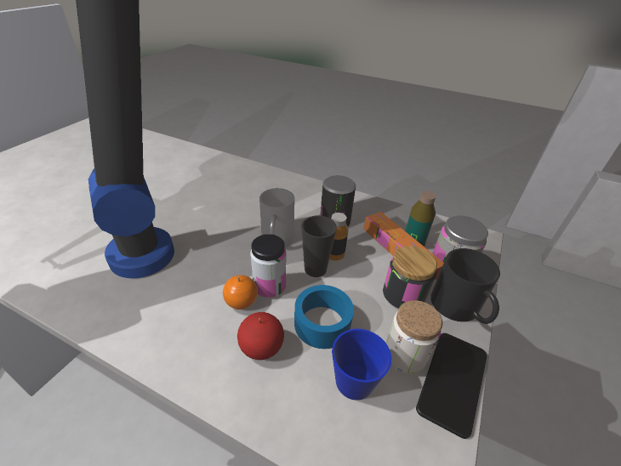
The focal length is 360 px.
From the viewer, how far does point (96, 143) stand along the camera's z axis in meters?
0.556

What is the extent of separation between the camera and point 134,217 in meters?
0.624

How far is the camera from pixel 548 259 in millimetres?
2105

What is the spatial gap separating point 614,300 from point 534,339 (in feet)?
2.040

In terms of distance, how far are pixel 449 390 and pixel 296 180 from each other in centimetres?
65.2

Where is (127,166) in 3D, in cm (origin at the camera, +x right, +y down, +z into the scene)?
(-30.3, -11.0, 58.3)

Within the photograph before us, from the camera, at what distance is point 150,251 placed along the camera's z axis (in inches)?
27.72

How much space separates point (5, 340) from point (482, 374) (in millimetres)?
1518

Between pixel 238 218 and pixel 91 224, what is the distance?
1.107 feet

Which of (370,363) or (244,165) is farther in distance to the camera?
(244,165)

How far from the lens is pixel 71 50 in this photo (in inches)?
45.09

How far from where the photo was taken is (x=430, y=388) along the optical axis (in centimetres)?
54.4

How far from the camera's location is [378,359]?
21.03 inches

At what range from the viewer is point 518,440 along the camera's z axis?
1369 millimetres

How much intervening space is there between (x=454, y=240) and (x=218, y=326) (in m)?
0.466

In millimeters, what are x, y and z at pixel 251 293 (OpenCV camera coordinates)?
(-105, 108, 624)

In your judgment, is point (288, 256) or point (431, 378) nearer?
point (431, 378)

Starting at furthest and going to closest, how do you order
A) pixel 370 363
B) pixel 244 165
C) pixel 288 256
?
pixel 244 165 → pixel 288 256 → pixel 370 363

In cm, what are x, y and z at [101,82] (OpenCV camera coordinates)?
(-29.7, -21.4, 50.3)

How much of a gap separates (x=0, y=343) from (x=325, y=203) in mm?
1281

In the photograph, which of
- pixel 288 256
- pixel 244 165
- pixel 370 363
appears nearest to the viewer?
pixel 370 363

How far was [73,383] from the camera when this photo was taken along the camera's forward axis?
1449 millimetres
